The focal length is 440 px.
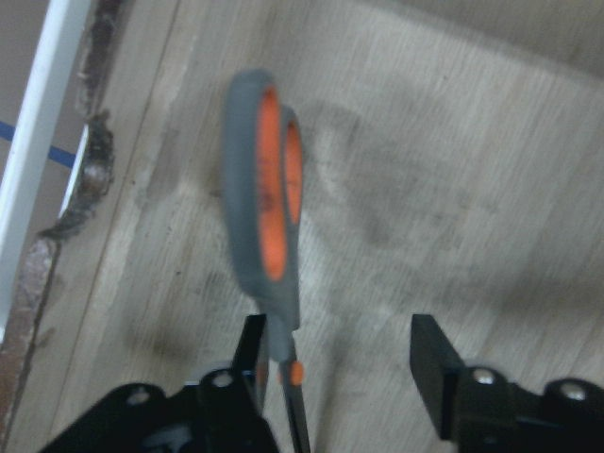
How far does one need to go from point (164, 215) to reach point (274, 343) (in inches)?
2.91

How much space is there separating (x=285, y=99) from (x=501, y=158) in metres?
0.102

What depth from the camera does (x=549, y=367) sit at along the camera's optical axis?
207 mm

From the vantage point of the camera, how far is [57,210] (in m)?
0.191

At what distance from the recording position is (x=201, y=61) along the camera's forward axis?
169 mm

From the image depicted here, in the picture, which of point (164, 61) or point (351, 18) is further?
point (351, 18)

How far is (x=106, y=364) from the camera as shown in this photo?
184 mm

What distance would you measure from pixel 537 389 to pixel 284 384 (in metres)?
0.124

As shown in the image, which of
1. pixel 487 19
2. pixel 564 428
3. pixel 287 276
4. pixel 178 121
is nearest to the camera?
pixel 564 428

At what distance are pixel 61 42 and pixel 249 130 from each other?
0.098m

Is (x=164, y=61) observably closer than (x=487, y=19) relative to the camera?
Yes

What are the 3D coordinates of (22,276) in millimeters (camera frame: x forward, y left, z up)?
(136, 89, -16)

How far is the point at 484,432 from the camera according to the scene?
3.45 inches

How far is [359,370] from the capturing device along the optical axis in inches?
8.22

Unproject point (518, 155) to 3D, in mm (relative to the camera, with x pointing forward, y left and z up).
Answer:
(197, -96, 32)

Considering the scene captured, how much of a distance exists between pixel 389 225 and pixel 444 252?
0.029 m

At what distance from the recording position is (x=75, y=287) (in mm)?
152

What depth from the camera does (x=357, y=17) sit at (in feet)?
0.638

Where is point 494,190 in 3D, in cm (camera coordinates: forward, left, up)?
(19.9, -8.6, 1.6)

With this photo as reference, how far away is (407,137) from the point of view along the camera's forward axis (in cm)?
19.8

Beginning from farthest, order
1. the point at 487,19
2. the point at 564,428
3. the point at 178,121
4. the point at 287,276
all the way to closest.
the point at 487,19, the point at 178,121, the point at 287,276, the point at 564,428

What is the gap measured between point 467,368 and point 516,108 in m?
0.134

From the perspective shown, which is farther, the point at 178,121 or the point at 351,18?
the point at 351,18
